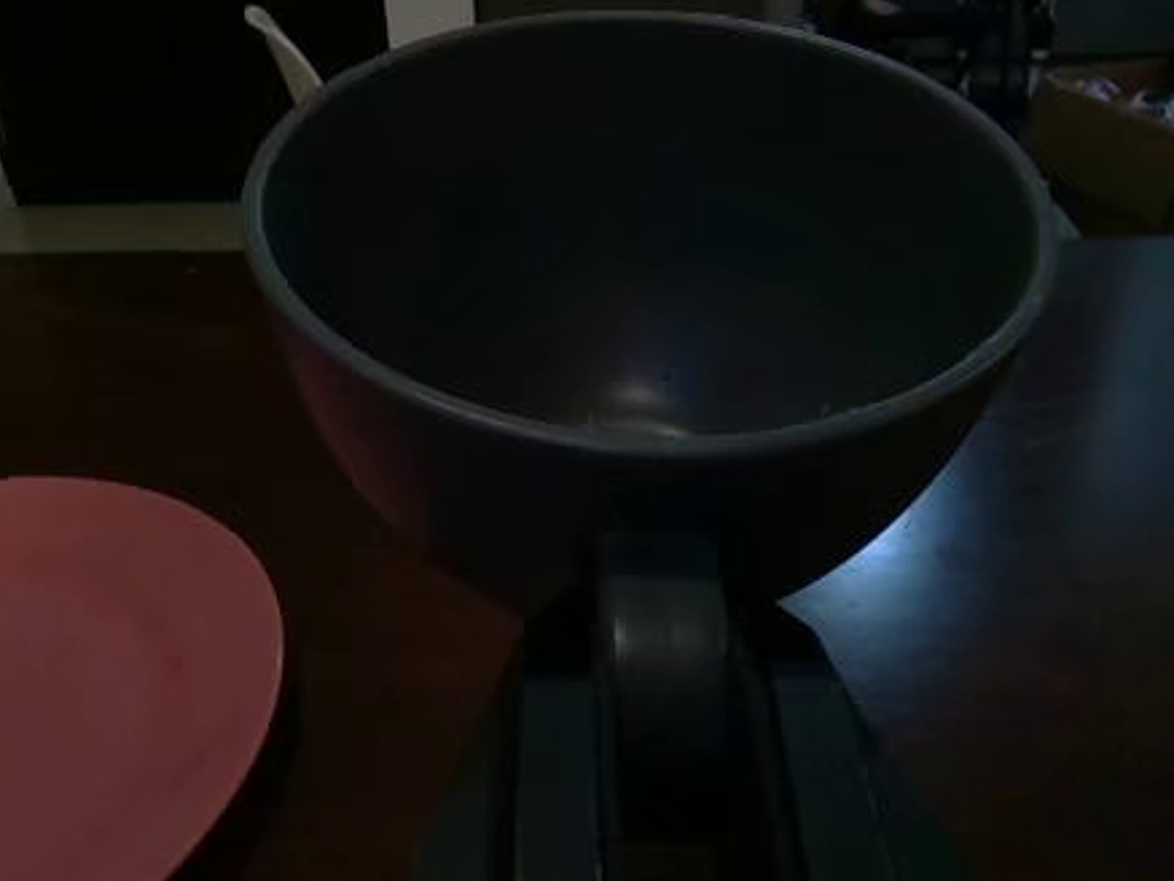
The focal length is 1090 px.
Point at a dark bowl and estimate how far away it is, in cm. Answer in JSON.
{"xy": [605, 272], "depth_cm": 17.6}
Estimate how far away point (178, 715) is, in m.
0.236
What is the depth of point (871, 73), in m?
0.148
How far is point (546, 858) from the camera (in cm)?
7.0
